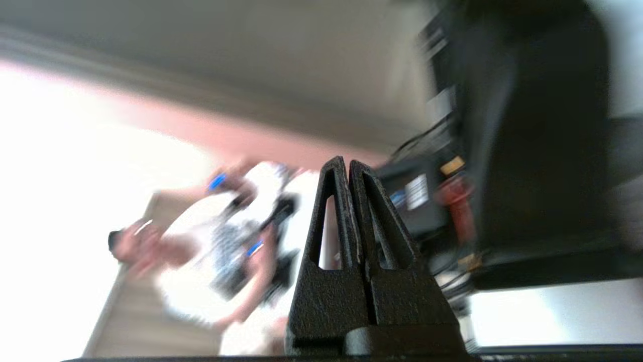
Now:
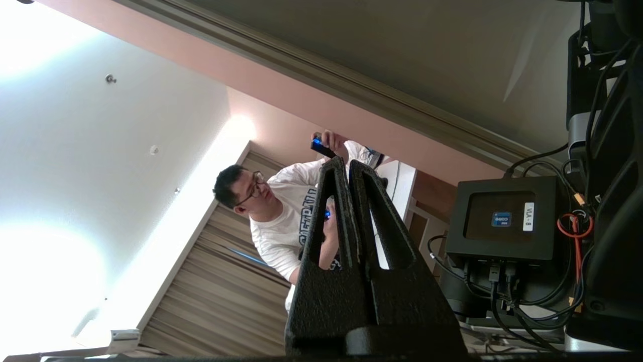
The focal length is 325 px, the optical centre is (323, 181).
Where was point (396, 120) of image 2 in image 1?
[295, 132]
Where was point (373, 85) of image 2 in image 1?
[265, 102]
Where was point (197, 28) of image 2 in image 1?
[53, 65]
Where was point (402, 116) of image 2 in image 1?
[300, 128]
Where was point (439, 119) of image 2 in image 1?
[335, 125]
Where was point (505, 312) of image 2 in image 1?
hidden
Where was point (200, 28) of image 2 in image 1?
[58, 65]
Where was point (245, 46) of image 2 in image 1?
[117, 79]
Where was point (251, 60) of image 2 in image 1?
[128, 93]
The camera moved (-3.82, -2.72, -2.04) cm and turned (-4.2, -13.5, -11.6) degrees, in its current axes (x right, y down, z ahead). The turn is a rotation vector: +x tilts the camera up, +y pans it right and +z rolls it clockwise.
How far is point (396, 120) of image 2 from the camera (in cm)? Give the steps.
Match in image 1: (295, 132)
Lens distortion: small
Corrected for the turn = (295, 132) rotated by (4.2, 13.5, 11.6) degrees = (385, 110)
Parallax in x = 385 - 396 = -11 px
Pixels from centre = 385 - 323 = 62 px
Depth = (focal length * move right - pixels from centre * move ahead) / parallax = (325 * (-3.82) - 62 * (-2.04)) / (-11) = (-1241.5 - (-126.48)) / (-11) = -1115.02 / (-11) = 101.4 cm
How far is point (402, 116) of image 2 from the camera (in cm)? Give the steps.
Match in image 1: (300, 128)
Lens distortion: small
Corrected for the turn = (300, 128) rotated by (4.2, 13.5, 11.6) degrees = (391, 106)
Parallax in x = 391 - 402 = -11 px
Pixels from centre = 391 - 323 = 68 px
Depth = (focal length * move right - pixels from centre * move ahead) / parallax = (325 * (-3.82) - 68 * (-2.04)) / (-11) = (-1241.5 - (-138.72)) / (-11) = -1102.78 / (-11) = 100.3 cm
